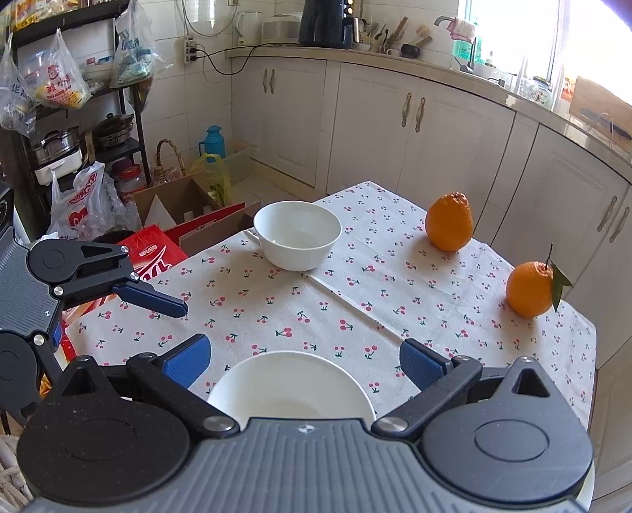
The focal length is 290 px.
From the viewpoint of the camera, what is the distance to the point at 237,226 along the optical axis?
871 mm

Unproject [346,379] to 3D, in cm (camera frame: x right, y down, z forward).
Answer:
(2.8, 7.6, 19.6)

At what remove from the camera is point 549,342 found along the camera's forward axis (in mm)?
314

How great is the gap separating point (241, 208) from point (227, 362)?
2.258 feet

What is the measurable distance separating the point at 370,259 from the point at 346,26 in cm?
125.3

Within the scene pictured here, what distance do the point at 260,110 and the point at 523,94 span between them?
139.9cm

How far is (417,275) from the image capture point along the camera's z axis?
1.299 feet

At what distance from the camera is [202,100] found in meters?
1.510

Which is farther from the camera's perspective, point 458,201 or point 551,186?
point 551,186

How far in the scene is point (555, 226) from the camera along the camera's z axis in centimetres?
73.9

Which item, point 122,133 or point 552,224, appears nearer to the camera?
point 552,224

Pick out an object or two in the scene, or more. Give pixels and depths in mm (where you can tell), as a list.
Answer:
- red bag (154, 253): 595 mm
- cardboard box (186, 205): 1083 mm
- top bowl (298, 240)

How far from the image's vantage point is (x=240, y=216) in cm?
86.0

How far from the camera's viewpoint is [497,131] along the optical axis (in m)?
0.759

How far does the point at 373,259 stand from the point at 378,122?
92.3cm

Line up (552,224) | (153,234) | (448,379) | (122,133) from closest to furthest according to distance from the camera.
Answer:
(448,379), (153,234), (552,224), (122,133)

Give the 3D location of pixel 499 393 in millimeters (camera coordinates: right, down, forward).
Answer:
(52, 33, 62)

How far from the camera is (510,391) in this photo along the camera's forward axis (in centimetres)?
6.2
